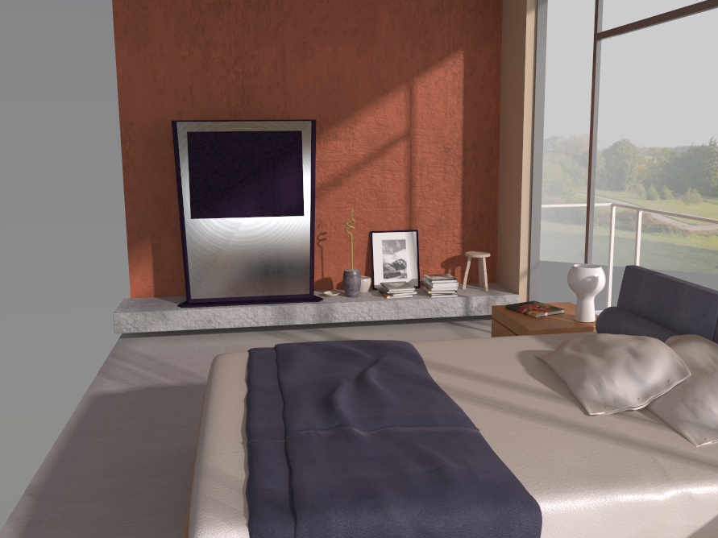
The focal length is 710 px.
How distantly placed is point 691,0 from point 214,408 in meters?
21.6

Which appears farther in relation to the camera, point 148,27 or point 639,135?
point 639,135

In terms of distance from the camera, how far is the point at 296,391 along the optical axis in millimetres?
3117

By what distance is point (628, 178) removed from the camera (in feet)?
71.7

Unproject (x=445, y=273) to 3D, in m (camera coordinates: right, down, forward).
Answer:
(0.84, 0.04, 6.97)

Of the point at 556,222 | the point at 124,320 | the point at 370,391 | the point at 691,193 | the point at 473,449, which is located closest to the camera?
the point at 473,449

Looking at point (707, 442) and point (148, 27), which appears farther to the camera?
point (148, 27)

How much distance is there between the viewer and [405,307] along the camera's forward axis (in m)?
6.35

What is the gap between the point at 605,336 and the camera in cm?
336

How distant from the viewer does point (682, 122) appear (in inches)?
821

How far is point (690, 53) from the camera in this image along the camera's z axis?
20471 mm

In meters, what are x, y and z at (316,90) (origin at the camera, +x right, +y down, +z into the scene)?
(-0.39, -1.62, 6.46)

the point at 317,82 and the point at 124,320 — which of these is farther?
the point at 317,82

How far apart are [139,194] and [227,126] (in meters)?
1.07

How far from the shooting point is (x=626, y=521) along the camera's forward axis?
7.52 ft

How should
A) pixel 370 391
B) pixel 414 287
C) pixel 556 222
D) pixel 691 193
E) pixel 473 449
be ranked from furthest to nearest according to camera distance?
pixel 556 222 → pixel 691 193 → pixel 414 287 → pixel 370 391 → pixel 473 449

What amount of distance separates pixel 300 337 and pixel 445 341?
241 centimetres

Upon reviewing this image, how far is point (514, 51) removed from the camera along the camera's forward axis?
20.9ft

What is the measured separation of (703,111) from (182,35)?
18521mm

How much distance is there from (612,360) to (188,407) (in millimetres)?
2676

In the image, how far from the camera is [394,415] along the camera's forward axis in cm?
282

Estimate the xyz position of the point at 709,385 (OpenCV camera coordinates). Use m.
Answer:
(1.37, 0.45, 2.81)

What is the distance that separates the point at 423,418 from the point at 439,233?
13.8 feet
